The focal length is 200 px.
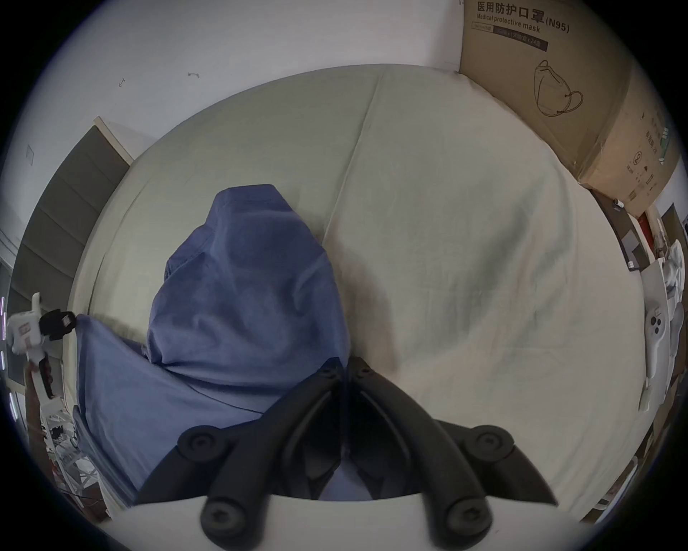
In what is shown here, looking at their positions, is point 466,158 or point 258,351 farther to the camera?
point 466,158

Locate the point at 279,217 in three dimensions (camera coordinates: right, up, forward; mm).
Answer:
(-49, 44, 145)

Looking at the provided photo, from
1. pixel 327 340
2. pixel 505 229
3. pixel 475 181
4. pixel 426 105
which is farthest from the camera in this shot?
pixel 426 105

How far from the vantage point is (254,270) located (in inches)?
5.30

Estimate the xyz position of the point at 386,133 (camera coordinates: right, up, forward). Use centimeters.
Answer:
(5.1, 17.1, 20.3)

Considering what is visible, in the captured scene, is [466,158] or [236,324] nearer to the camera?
[236,324]

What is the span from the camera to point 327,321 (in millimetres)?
119

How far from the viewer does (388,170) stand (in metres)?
0.175

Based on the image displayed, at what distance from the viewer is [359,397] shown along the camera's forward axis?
7.9 centimetres

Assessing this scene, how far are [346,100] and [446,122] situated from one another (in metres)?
0.171

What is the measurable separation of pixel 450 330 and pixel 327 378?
8.3 centimetres

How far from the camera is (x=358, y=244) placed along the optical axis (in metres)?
0.147

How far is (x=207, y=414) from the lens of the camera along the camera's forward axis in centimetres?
10.6

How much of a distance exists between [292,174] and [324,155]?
0.140 ft

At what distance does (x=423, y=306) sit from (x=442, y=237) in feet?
0.187

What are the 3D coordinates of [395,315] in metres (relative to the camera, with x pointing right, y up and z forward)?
(0.033, -0.025, 0.125)

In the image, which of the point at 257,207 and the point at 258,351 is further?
the point at 257,207

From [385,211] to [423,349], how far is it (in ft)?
0.350

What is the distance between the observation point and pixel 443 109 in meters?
0.227

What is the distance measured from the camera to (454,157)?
0.176 meters

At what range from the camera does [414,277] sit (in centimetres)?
13.2

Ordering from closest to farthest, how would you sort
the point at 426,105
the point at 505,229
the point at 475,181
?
the point at 505,229
the point at 475,181
the point at 426,105
